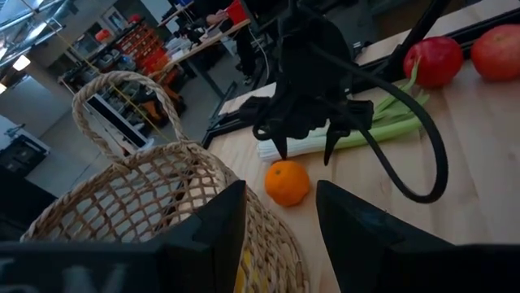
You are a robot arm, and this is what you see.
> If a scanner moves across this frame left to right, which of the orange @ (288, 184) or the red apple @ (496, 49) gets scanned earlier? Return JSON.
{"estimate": "the orange"}
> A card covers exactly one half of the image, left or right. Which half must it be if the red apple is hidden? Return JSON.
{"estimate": "right"}
